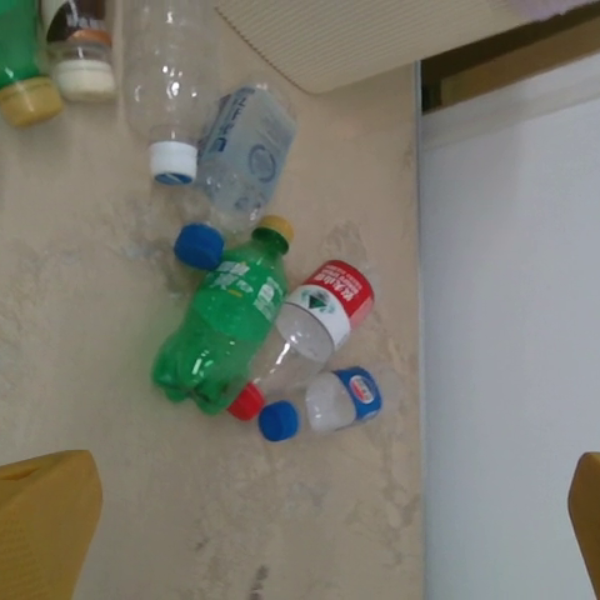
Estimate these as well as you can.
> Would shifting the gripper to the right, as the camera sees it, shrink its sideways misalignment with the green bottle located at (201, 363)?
No
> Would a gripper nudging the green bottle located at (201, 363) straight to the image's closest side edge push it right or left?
Left
